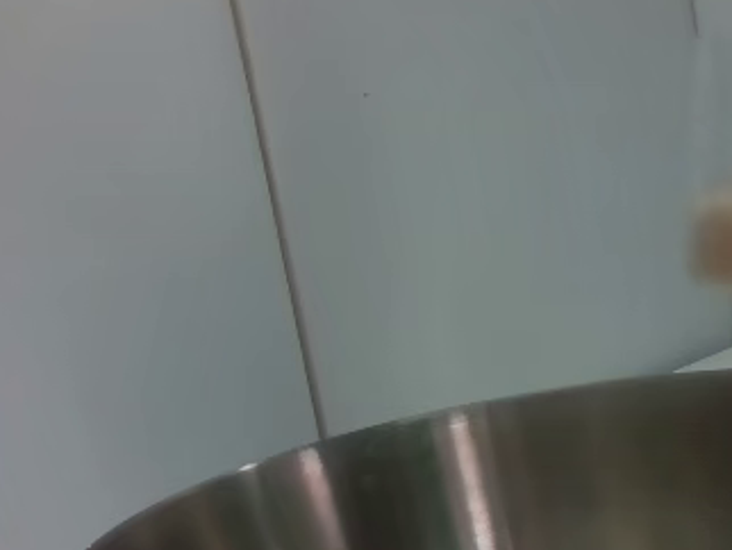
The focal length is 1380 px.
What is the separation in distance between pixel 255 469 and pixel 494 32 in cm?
45.0

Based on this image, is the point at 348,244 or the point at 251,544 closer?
the point at 251,544

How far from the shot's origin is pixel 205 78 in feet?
2.126

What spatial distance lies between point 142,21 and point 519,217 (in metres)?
0.255

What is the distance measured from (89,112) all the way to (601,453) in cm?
31.6

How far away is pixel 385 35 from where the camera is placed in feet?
2.359

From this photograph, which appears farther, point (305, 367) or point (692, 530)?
point (305, 367)

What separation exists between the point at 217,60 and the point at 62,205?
0.348 feet

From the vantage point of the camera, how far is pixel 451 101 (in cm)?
74.9

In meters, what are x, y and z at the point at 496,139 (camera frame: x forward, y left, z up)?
(0.770, -0.072, 0.074)

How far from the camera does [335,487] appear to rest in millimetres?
379

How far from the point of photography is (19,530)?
1.924ft

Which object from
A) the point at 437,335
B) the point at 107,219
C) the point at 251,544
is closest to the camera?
the point at 251,544

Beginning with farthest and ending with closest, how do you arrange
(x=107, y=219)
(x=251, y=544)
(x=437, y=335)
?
(x=437, y=335), (x=107, y=219), (x=251, y=544)

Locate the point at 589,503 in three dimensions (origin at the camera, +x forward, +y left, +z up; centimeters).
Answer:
(38.1, -6.2, -6.3)

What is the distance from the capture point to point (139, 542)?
332 mm

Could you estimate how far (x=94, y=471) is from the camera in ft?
1.999

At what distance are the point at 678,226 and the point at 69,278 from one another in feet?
1.390

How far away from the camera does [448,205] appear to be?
2.450 ft

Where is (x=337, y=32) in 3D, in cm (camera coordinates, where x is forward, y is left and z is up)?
(69.8, 1.4, 12.0)

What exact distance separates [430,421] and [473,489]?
0.023 meters

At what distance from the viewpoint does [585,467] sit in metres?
0.384
